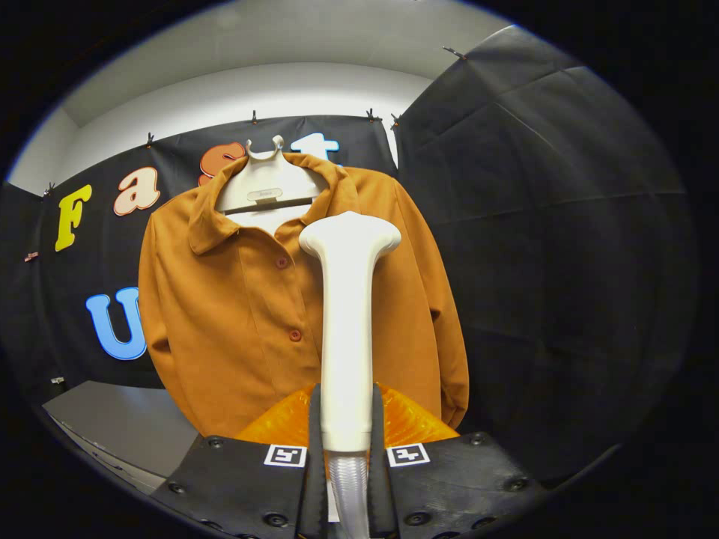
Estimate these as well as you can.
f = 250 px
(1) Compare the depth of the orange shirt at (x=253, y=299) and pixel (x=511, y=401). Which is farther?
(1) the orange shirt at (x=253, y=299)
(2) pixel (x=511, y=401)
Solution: 2
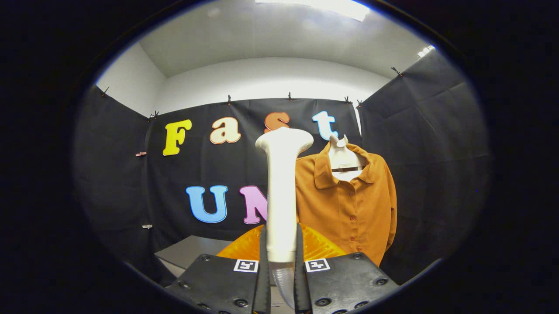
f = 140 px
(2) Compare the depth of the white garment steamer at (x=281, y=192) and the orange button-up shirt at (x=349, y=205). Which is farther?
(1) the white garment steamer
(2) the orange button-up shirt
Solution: 2
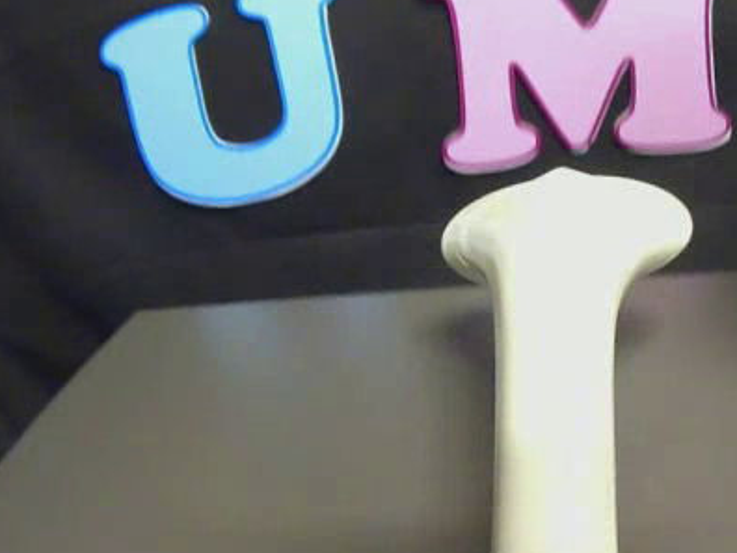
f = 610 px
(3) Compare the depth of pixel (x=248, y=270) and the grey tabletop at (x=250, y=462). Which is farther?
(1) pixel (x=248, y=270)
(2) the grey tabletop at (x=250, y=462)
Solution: 1
